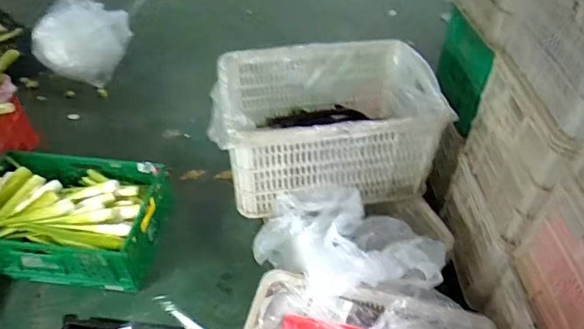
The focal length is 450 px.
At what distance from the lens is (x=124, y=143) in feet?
7.53

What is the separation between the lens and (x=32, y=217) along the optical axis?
5.215 ft

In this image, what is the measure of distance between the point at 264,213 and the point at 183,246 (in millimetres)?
750

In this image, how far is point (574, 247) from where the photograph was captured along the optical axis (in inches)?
34.90

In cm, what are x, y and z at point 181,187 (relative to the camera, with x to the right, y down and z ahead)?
(-49.6, 10.2, 206.5)

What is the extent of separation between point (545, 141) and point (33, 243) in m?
1.54

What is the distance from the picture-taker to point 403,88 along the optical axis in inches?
58.71

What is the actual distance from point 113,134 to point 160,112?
274 millimetres

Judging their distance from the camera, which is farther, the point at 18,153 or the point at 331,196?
the point at 18,153

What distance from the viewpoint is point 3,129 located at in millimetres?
1940

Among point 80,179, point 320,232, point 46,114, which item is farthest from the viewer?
point 46,114

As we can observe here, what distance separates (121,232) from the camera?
1.51 metres

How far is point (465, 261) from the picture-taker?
147.0 cm

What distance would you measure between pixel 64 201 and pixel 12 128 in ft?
1.99

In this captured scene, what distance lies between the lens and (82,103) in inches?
97.55

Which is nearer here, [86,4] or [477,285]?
[477,285]

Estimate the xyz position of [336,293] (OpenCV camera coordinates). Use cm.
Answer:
(11.9, 34.2, 119.3)

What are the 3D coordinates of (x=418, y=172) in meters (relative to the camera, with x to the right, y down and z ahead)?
(0.390, 0.023, 1.370)

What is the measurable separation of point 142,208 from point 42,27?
1.55 m

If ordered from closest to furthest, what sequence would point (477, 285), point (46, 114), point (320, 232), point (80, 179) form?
point (320, 232) < point (477, 285) < point (80, 179) < point (46, 114)

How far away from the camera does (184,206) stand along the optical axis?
2041 millimetres

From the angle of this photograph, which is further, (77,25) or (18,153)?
(77,25)

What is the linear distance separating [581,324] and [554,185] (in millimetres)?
285
